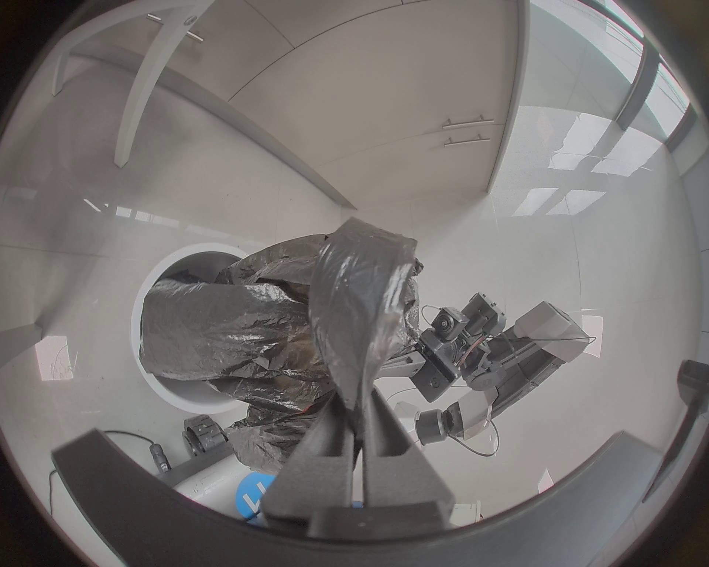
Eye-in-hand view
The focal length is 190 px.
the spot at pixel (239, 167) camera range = 48.2 centimetres.
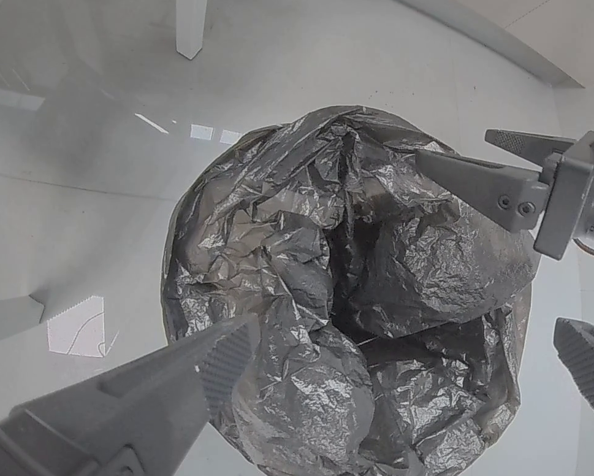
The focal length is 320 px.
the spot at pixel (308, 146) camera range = 15.5 centimetres.
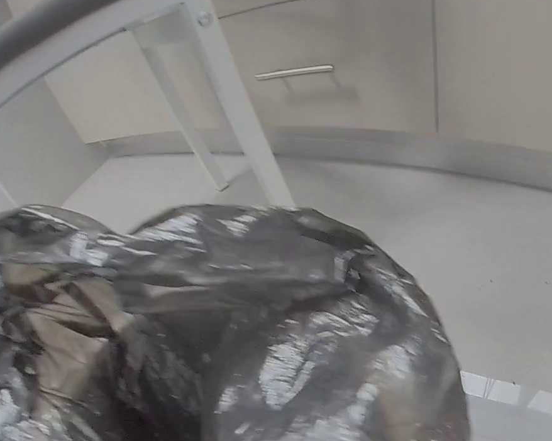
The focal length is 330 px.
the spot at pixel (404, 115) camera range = 49.7 centimetres.
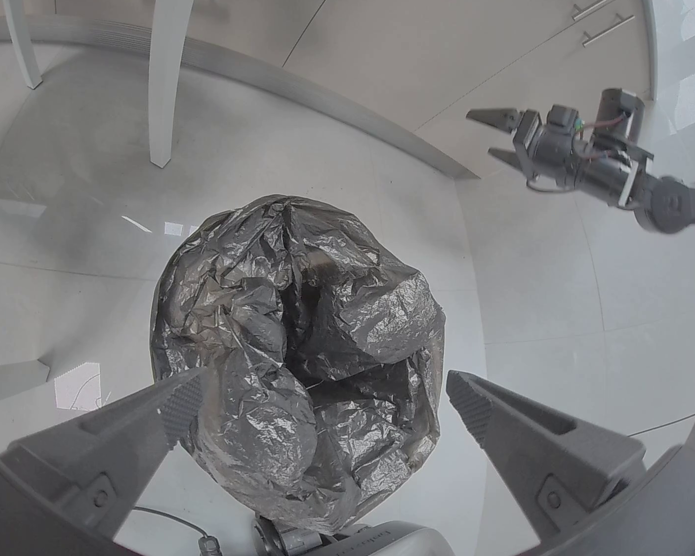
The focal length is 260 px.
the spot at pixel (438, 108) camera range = 52.8 centimetres.
